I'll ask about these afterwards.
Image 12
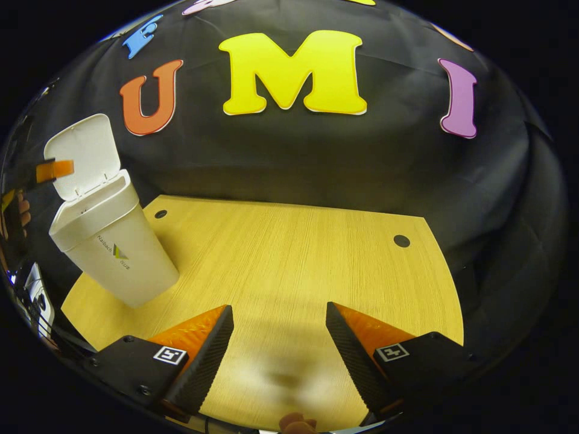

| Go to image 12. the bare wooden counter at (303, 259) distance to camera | 453 mm |
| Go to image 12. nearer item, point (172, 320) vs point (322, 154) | point (172, 320) |
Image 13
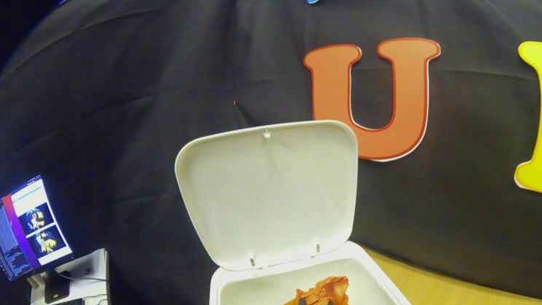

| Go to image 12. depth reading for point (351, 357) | 80 mm |
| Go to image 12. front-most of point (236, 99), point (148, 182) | point (236, 99) |
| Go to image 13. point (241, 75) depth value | 780 mm |
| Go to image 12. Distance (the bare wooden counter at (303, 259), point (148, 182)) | 695 mm |
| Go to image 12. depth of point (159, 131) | 474 mm |
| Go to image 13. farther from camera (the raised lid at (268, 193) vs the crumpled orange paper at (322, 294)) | the raised lid |
